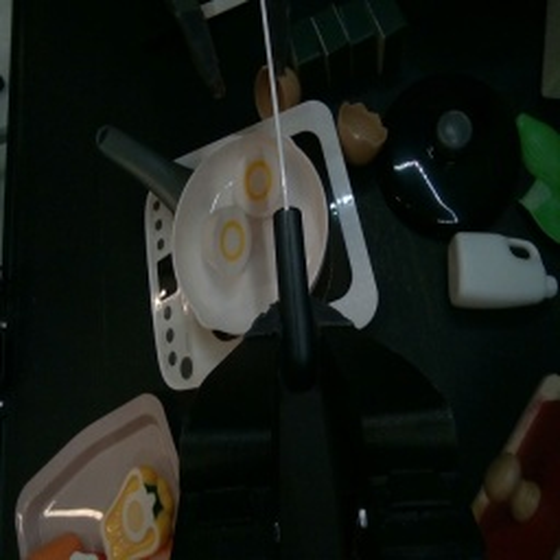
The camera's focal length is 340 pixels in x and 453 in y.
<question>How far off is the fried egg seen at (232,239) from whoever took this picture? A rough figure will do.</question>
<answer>roughly 260 millimetres</answer>
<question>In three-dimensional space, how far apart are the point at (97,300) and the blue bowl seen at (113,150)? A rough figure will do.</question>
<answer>not visible</answer>
